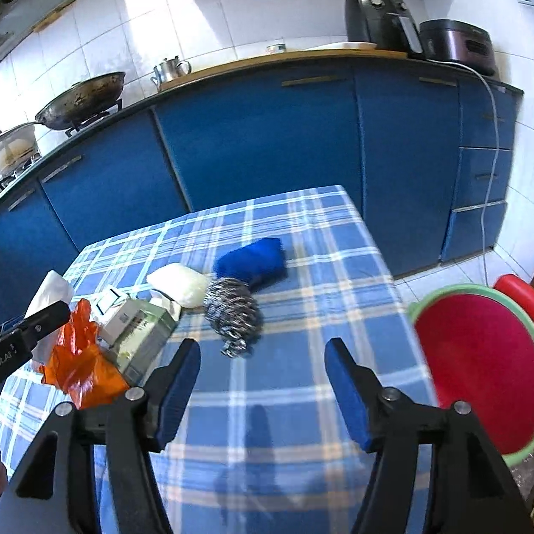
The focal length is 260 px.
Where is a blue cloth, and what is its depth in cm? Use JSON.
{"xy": [256, 264], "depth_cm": 26.2}
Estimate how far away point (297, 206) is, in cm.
38.0
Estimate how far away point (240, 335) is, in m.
0.212
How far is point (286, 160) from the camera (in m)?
0.577
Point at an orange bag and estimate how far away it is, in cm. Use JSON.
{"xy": [77, 368], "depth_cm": 16.8}
